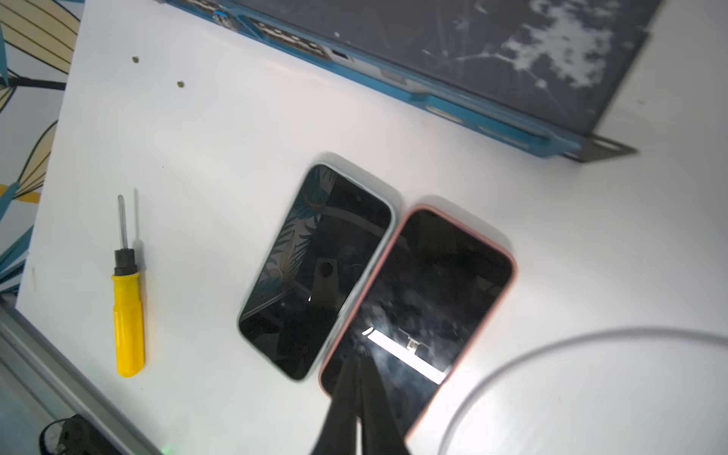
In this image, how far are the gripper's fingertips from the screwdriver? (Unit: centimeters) approx. 25.4 centimeters
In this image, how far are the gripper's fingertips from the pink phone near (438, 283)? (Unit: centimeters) approx. 8.6 centimeters
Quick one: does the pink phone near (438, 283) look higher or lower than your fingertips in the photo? higher
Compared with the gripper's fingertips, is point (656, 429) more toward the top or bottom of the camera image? bottom
